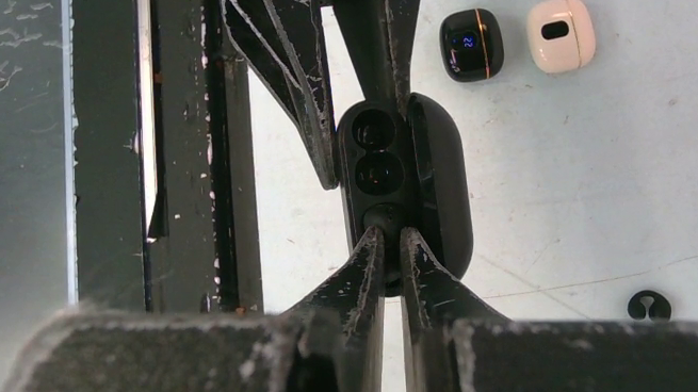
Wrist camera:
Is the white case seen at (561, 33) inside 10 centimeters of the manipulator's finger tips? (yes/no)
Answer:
no
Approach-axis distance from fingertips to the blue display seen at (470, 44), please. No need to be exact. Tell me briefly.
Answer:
About 21 centimeters along the axis.
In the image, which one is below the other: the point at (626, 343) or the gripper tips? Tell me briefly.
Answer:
In the image, the point at (626, 343) is below the gripper tips.
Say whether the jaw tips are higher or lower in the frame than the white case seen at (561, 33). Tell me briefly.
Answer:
In the frame, the jaw tips appear lower than the white case seen at (561, 33).
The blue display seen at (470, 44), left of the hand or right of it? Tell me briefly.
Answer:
Hmm, right.
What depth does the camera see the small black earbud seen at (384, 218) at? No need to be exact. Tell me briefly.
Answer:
Approximately 15 centimeters.
